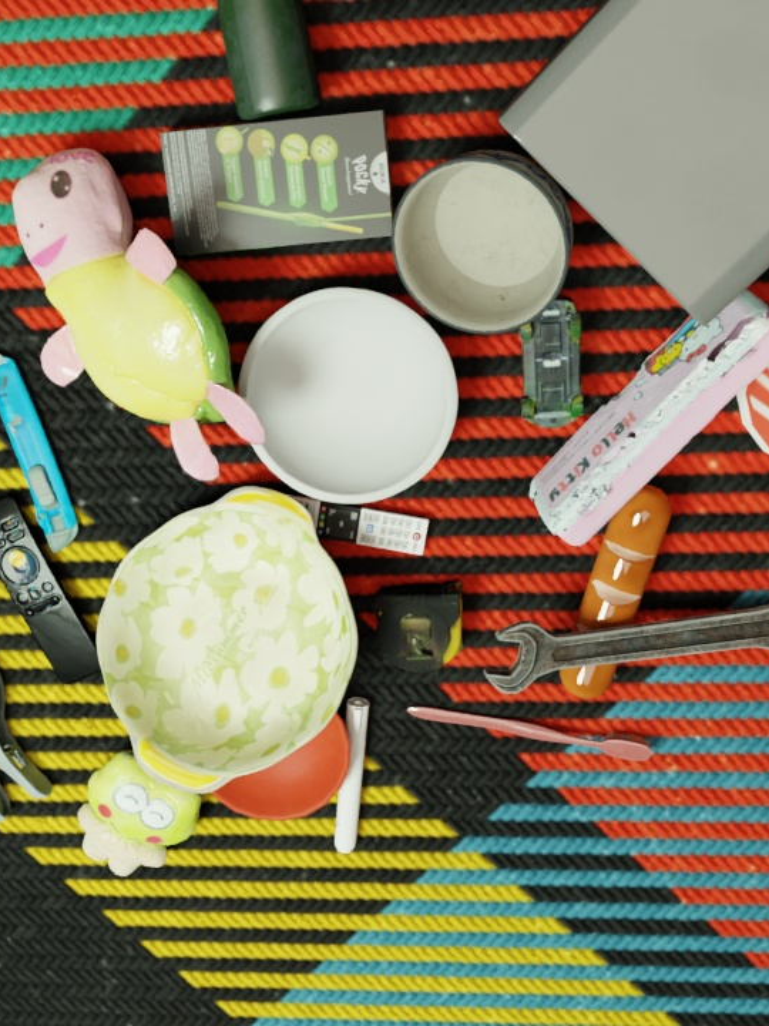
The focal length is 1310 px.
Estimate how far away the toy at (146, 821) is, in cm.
103.0
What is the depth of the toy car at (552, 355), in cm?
88.6
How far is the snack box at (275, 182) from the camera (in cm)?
87.1
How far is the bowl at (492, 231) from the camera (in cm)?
84.3
